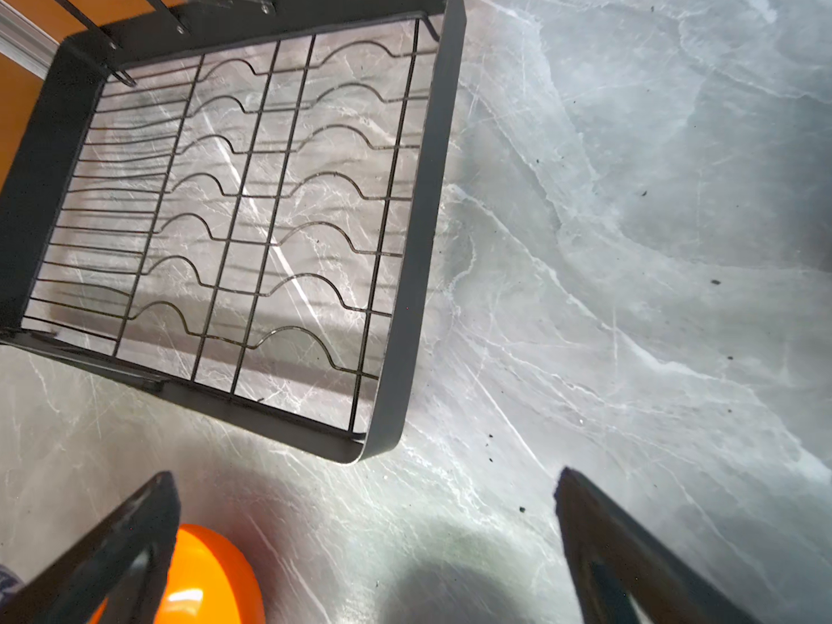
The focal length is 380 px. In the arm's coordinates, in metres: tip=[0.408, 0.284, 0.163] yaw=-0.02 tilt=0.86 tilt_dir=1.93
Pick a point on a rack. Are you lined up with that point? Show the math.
Rack: at (206, 248)
Going straight down, the gripper lands at: (461, 439)
Gap right in the picture: about -0.205 m
Gap up in the picture: about 0.141 m
Picture right, in the arm's axes = (cos(yaw), sin(yaw)) = (cos(-0.02), sin(-0.02)) = (1.000, -0.020)
Picture up, in the arm's axes = (-sin(yaw), cos(yaw)) = (0.020, 1.000)
Move = gap right * picture right + gap up * picture up = -0.205 * (1.000, -0.020) + 0.141 * (0.020, 1.000) = (-0.202, 0.145) m
New position = tip + move = (0.408, 0.284) + (-0.202, 0.145) = (0.206, 0.429) m
Distance to move = sqrt((-0.202)^2 + 0.145^2) = 0.249 m
Lined up (within 0.02 m)? 0.249 >= 0.02, so no
